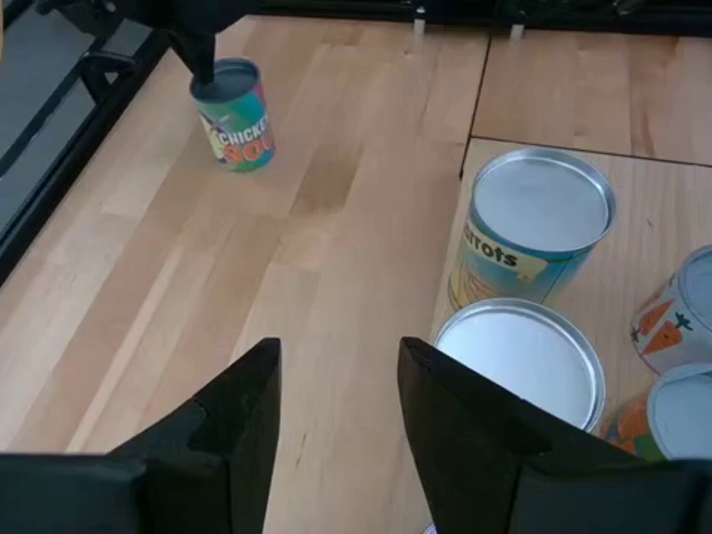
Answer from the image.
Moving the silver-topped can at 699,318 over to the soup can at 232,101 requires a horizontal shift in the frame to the left.
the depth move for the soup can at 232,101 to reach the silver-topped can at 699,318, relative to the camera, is closer
